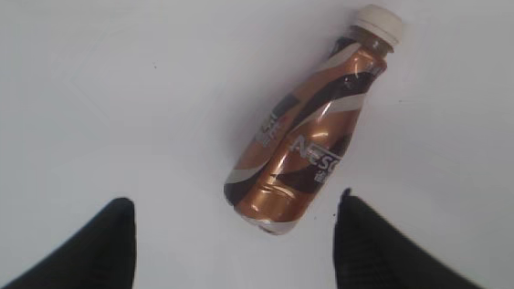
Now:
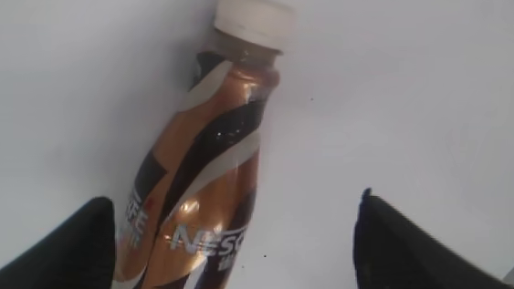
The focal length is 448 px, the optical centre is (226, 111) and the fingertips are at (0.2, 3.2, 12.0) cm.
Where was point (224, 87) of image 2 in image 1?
[351, 59]
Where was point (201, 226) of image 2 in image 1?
[314, 140]
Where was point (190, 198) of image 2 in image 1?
[311, 120]
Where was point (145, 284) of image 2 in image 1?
[265, 172]
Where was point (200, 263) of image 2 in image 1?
[305, 166]
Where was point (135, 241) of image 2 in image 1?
[266, 142]
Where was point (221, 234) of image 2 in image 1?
[324, 152]
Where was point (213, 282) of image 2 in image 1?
[308, 186]
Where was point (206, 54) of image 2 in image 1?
[344, 38]
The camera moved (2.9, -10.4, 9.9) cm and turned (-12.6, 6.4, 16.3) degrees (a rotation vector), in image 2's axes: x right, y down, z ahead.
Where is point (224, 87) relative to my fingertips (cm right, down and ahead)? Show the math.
Match in image 1: (351, 59)
Lens distortion: small
Corrected for the turn = (351, 59) rotated by (12.6, -6.4, -16.3) degrees = (270, -69)
Parallax in y = -69 - 87 = -156 px
Pixels from centre = -69 - 111 = -180 px
Depth = (focal length * move down - pixels from centre * move ahead) / parallax = (448 * (-10.4) - (-180) * 9.9) / (-156) = (-4659.2 - (-1782)) / (-156) = -2877.2 / (-156) = 18.4 cm
Right of the camera = (x - centre x) * depth / focal length = (224 - 226) * 18.4 / 448 = -0.1 cm
Down from the camera = (y - centre y) * depth / focal length = (87 - 111) * 18.4 / 448 = -1.0 cm
From the fingertips = (right, down, depth) - fingertips = (-0.1, -1.0, 18.4) - (0.2, 3.2, 12.0) = (-0.3, -4.2, 6.4) cm
Between the fingers? no
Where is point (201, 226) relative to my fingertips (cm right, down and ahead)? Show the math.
Match in image 1: (314, 140)
Lens distortion: small
Corrected for the turn = (314, 140) rotated by (12.6, -6.4, -16.3) degrees = (255, 23)
Parallax in y = 23 - 226 = -203 px
Pixels from centre = 23 - 111 = -88 px
Depth = (focal length * move down - pixels from centre * move ahead) / parallax = (448 * (-10.4) - (-88) * 9.9) / (-203) = (-4659.2 - (-871.2)) / (-203) = -3788 / (-203) = 18.7 cm
Right of the camera = (x - centre x) * depth / focal length = (201 - 226) * 18.7 / 448 = -1.0 cm
Down from the camera = (y - centre y) * depth / focal length = (226 - 111) * 18.7 / 448 = 4.8 cm
From the fingertips = (right, down, depth) - fingertips = (-1.0, 4.8, 18.7) - (0.2, 3.2, 12.0) = (-1.2, 1.6, 6.7) cm
Between the fingers? no
